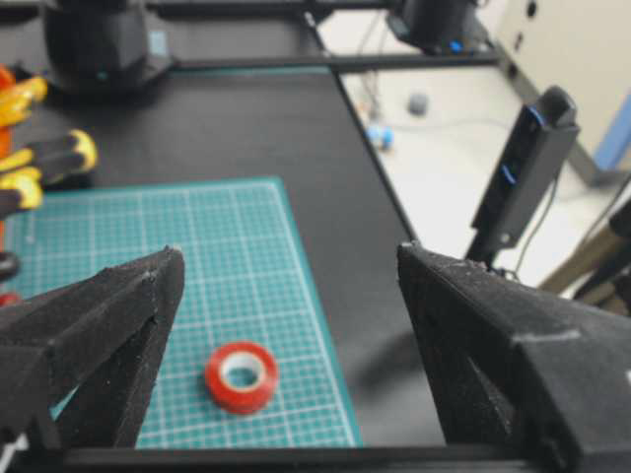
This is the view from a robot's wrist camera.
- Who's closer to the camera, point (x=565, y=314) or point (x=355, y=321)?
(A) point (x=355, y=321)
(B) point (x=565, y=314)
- (B) point (x=565, y=314)
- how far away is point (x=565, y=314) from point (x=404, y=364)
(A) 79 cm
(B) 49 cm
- (B) 49 cm
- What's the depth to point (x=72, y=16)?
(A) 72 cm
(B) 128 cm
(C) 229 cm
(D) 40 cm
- (A) 72 cm
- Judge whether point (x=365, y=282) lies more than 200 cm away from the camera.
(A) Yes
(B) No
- (B) No
